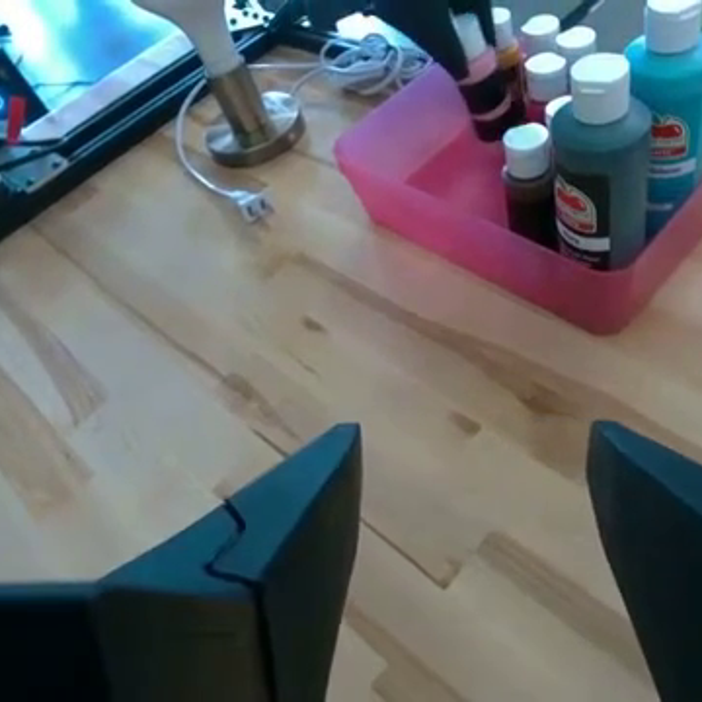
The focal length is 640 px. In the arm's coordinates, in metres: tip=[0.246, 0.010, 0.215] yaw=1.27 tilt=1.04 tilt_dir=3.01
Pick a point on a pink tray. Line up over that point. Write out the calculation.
Pink tray: pixel (404, 158)
Where the gripper would land: (586, 685)
Error right in the picture ≈ -0.091 m
Error up in the picture ≈ 0.385 m
Picture right, in the arm's axes = (cos(yaw), sin(yaw)) = (cos(1.27), sin(1.27)) = (0.296, 0.955)
Picture up, in the arm's axes = (-sin(yaw), cos(yaw)) = (-0.955, 0.296)
Move = error right × picture right + error up × picture up = -0.091 × (0.296, 0.955) + 0.385 × (-0.955, 0.296) = (-0.395, 0.027) m
New position = tip + move = (0.246, 0.010) + (-0.395, 0.027) = (-0.149, 0.037) m
Length of the move = √((-0.395)² + 0.027²) = 0.396 m
Lined up before moving (within 0.02 m)? 0.396 ≥ 0.02, so no
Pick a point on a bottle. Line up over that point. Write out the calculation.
Bottle: pixel (599, 129)
Where the gripper would land: (586, 685)
Error right in the picture ≈ 0.046 m
Error up in the picture ≈ 0.215 m
Picture right, in the arm's axes = (cos(yaw), sin(yaw)) = (cos(1.27), sin(1.27)) = (0.296, 0.955)
Picture up, in the arm's axes = (-sin(yaw), cos(yaw)) = (-0.955, 0.296)
Move = error right × picture right + error up × picture up = 0.046 × (0.296, 0.955) + 0.215 × (-0.955, 0.296) = (-0.192, 0.108) m
New position = tip + move = (0.246, 0.010) + (-0.192, 0.108) = (0.054, 0.118) m
Length of the move = √((-0.192)² + 0.108²) = 0.220 m
Lined up before moving (within 0.02 m)? 0.220 ≥ 0.02, so no
